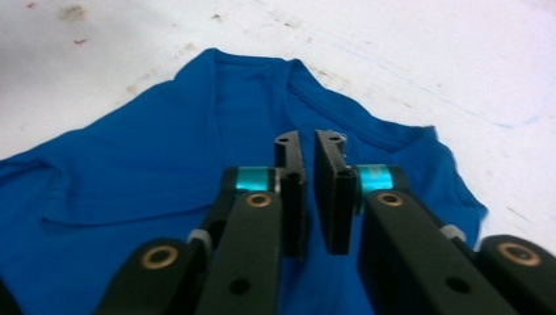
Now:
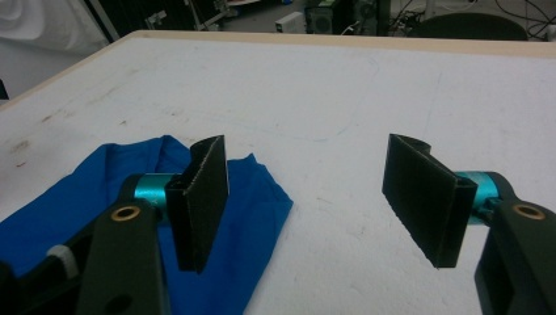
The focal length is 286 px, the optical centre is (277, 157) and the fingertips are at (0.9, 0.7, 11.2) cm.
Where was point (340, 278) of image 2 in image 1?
out of view
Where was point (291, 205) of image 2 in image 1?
[484, 214]
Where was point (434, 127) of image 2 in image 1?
out of view
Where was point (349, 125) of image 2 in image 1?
[541, 114]
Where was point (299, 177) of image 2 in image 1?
[481, 172]
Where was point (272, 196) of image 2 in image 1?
[454, 192]
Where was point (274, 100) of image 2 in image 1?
[431, 45]
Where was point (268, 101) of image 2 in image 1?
[422, 44]
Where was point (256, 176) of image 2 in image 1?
[445, 163]
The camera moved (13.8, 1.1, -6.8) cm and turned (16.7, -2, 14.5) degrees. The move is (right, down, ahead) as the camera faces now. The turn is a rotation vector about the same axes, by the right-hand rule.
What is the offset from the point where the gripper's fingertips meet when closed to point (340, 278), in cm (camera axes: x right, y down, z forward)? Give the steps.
In image 1: out of view, so can't triangulate
Estimated depth: about 19.1 cm
Right of the camera = (x - centre x) * depth / focal length = (340 - 277) * 19.1 / 286 = 4.2 cm
Down from the camera = (y - centre y) * depth / focal length = (278 - 157) * 19.1 / 286 = 8.1 cm
Offset = (right, down, depth) - fingertips = (4.2, 8.1, 19.1) - (0.9, 0.7, 11.2) = (3.3, 7.4, 7.9) cm
Between the fingers? no
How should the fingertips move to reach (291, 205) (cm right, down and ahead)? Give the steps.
In image 1: (484, 214)
Lens distortion: small
Corrected for the turn = (484, 214) rotated by (-16.7, 2, -14.5) degrees = (537, 247)
Disparity in x = 537 - 291 = 246 px
Pixels from centre = 537 - 277 = 260 px
Depth = (focal length * move right - pixels from centre * move ahead) / disparity = (286 * 13.8 - 260 * (-6.8)) / 246 = (3946.8 - (-1768)) / 246 = 5714.8 / 246 = 23.2 cm
Right of the camera = (x - centre x) * depth / focal length = (291 - 277) * 23.2 / 286 = 1.1 cm
Down from the camera = (y - centre y) * depth / focal length = (205 - 157) * 23.2 / 286 = 3.9 cm
Offset = (right, down, depth) - fingertips = (1.1, 3.9, 23.2) - (0.9, 0.7, 11.2) = (0.2, 3.2, 12.0) cm
Between the fingers? no
